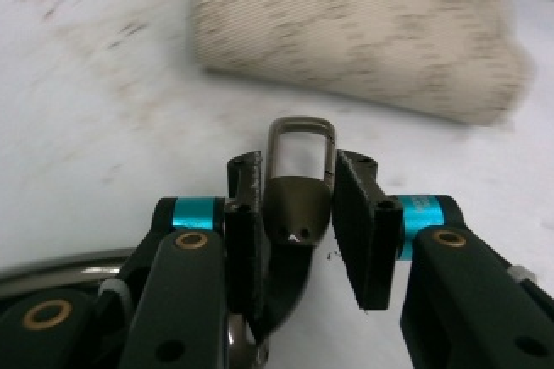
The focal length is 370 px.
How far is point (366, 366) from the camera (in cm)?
10.6
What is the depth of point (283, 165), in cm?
11.6
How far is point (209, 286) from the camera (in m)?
0.062
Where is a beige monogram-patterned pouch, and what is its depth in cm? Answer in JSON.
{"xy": [422, 55], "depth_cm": 11.3}
